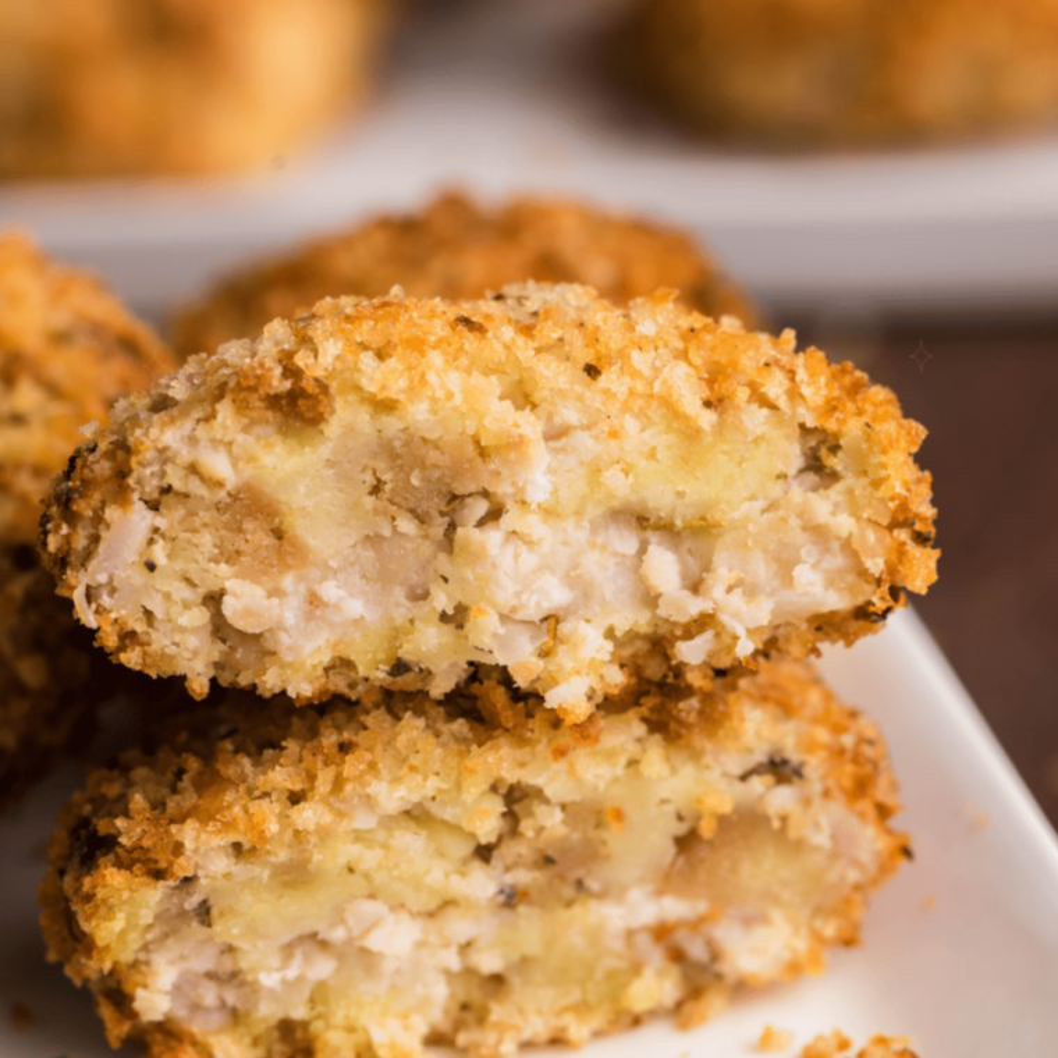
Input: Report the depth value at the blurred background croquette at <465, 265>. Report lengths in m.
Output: about 0.221 m
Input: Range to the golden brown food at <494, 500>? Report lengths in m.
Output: about 0.146 m
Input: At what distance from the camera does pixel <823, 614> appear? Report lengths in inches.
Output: about 6.0 in
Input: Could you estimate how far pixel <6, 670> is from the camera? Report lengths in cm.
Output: about 17.6 cm
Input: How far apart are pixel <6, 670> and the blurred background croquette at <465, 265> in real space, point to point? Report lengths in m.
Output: about 0.069 m
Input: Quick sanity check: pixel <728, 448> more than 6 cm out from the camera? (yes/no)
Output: yes
